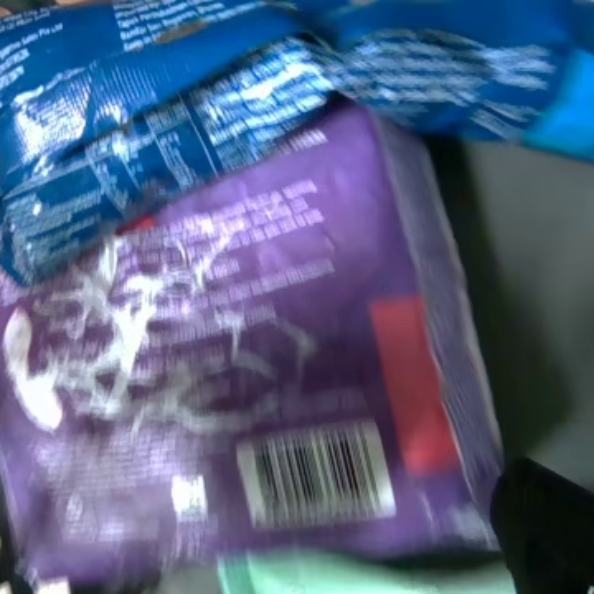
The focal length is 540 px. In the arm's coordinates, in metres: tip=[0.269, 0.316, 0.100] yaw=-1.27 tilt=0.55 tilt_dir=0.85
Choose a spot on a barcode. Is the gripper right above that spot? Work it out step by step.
Barcode: at (315, 477)
Spot straight below the gripper: (264, 450)
Error right in the image ≈ 0.011 m
Error up in the image ≈ -0.005 m
Image right, in the arm's axes = (cos(yaw), sin(yaw)) = (cos(-1.27), sin(-1.27)) = (0.296, -0.955)
Image up, in the arm's axes = (-sin(yaw), cos(yaw)) = (0.955, 0.296)
Move = error right * image right + error up * image up = 0.011 * (0.296, -0.955) + (-0.005) * (0.955, 0.296) = (-0.002, -0.012) m
Target = tip + move = (0.269, 0.316) + (-0.002, -0.012) = (0.267, 0.304) m
Distance to move = sqrt((-0.002)^2 + (-0.012)^2) = 0.012 m
Lined up (within 0.02 m)? 0.012 < 0.02, so yes
